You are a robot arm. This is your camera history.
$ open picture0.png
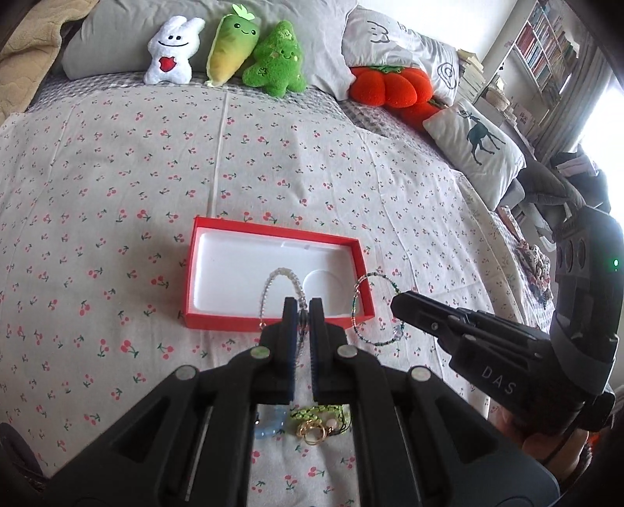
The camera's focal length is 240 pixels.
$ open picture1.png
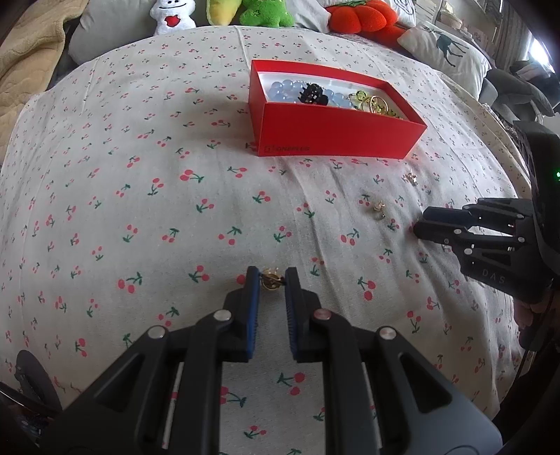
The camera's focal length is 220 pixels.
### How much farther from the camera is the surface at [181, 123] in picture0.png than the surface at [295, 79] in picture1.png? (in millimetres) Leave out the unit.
109

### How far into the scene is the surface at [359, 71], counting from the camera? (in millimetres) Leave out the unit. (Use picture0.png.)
662

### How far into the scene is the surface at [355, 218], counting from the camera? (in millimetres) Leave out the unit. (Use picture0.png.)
370

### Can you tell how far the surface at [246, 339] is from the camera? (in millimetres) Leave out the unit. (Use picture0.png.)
217

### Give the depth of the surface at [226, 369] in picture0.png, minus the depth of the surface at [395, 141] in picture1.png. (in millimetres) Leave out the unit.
-121

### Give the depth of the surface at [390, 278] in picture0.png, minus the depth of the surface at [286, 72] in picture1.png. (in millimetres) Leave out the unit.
113

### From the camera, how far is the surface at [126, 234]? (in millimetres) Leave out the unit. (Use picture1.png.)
127

